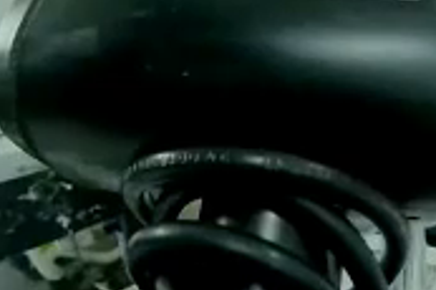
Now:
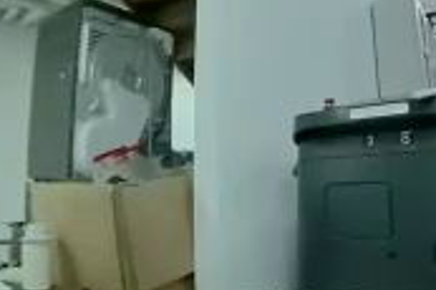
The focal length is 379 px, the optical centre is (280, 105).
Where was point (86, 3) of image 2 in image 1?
out of view
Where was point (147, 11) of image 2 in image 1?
out of view
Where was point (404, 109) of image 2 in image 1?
out of view
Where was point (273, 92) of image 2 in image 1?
out of view
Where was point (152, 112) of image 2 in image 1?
out of view
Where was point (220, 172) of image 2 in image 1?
out of view
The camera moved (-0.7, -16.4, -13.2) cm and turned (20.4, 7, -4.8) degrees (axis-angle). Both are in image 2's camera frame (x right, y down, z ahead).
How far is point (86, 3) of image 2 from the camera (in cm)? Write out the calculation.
Match in image 1: out of view, so can't triangulate
Depth ≈ 156.7 cm
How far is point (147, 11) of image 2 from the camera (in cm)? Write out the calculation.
Match in image 1: out of view, so can't triangulate
Depth ≈ 243.7 cm
